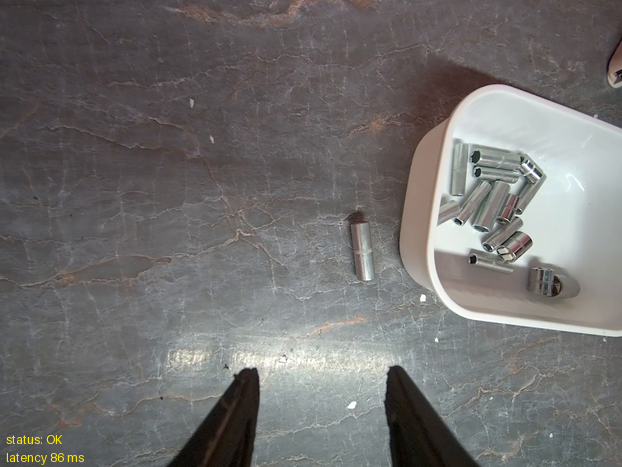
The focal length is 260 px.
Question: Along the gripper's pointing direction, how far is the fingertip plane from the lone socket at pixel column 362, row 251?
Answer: Approximately 5.2 inches.

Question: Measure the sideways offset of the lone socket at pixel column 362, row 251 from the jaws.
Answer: From here, 1.4 inches right.

